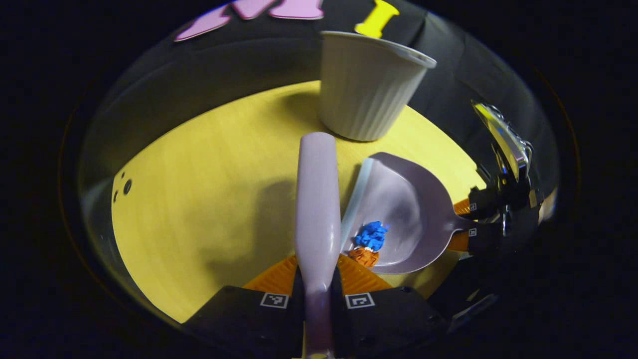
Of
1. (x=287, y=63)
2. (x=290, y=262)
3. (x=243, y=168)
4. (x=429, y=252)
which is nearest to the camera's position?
(x=290, y=262)

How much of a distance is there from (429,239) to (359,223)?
115 millimetres

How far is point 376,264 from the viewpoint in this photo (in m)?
0.17

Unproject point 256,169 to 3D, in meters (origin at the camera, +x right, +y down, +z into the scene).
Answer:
(-0.096, -0.023, 0.237)

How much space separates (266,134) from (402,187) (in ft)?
0.85

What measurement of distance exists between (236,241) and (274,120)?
0.860 feet

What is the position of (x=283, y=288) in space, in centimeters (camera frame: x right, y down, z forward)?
(-2.1, 7.3, 7.5)

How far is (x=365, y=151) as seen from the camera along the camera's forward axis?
0.851 ft

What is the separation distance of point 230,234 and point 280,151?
16.8 centimetres

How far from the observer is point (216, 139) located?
25.8 cm

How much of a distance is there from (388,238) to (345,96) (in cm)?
22.8

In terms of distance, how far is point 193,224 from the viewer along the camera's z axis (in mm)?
174

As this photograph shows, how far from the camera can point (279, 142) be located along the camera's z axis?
0.27m

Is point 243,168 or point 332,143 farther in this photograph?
point 243,168

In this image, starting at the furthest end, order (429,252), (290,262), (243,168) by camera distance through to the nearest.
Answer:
(243,168), (429,252), (290,262)

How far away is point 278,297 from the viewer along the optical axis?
0.200 feet

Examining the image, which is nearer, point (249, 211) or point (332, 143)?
point (332, 143)

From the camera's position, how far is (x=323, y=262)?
9.4 cm

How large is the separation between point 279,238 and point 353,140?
21.7 centimetres

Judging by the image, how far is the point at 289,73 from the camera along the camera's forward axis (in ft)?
1.19

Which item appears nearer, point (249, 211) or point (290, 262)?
point (290, 262)

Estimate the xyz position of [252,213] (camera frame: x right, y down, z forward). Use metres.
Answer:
(-0.088, 0.047, 0.200)

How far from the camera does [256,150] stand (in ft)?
0.84
